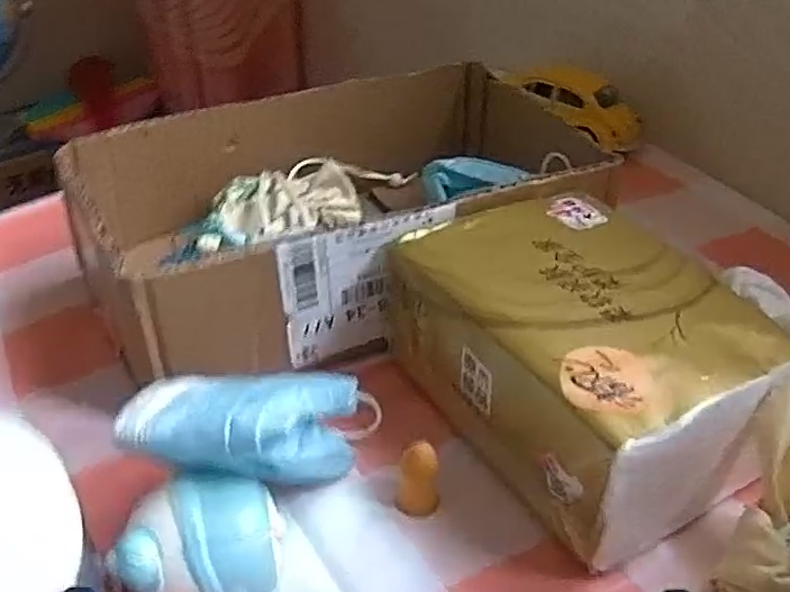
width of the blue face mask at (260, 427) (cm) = 3
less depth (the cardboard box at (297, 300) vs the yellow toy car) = cardboard box
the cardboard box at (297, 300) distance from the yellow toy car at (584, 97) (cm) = 28
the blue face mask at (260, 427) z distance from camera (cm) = 23
